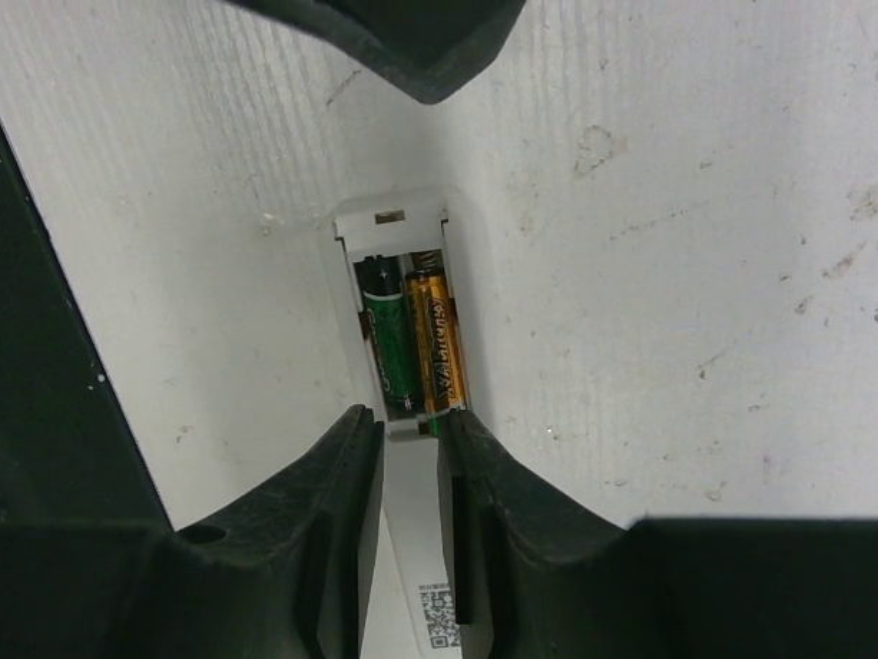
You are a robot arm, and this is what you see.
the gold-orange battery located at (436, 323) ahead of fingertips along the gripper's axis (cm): 2.0
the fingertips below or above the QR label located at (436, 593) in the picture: above
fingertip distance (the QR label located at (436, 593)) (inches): 2.9
